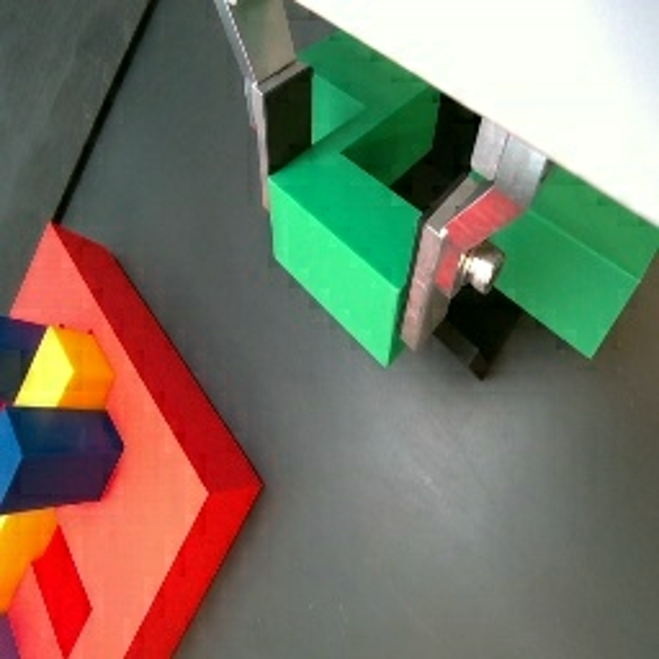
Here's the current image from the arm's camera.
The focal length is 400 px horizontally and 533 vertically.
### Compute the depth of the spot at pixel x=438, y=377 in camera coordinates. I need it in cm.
21.8 cm

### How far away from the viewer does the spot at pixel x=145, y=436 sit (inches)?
9.4 in

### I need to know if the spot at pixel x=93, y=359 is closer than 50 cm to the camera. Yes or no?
yes

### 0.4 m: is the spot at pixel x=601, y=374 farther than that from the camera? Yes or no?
no

